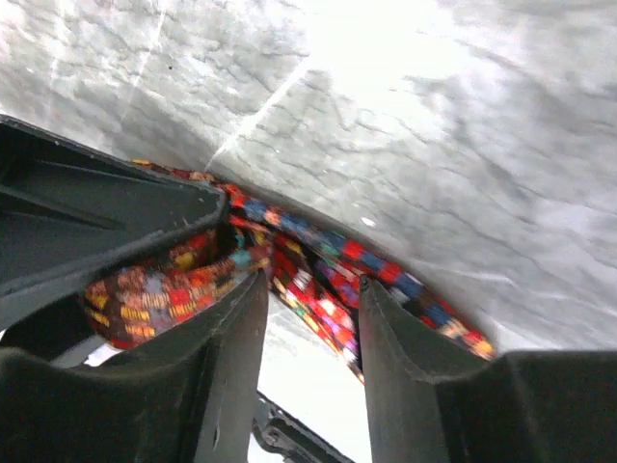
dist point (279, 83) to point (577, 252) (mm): 92
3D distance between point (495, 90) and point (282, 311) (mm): 158
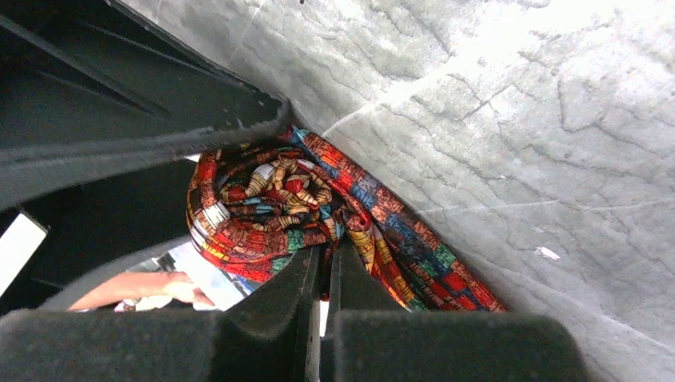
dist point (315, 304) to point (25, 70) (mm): 104
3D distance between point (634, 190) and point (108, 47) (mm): 138
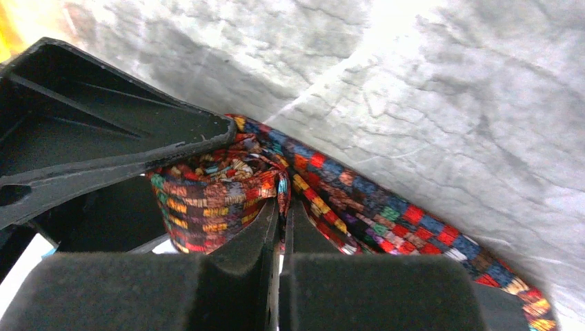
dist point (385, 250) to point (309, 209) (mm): 38
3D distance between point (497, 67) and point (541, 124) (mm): 18
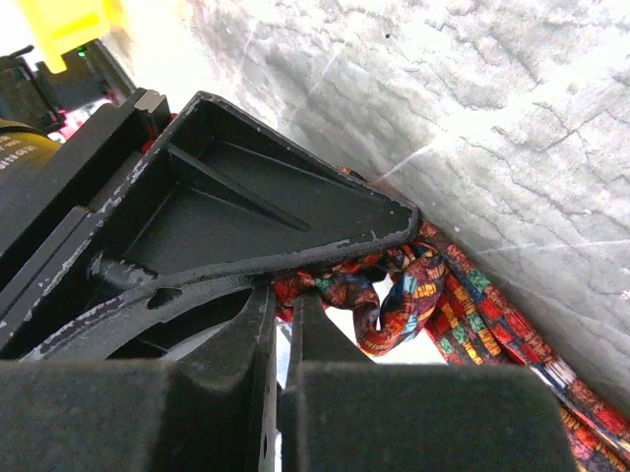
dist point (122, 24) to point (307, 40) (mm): 266
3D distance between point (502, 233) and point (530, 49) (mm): 49
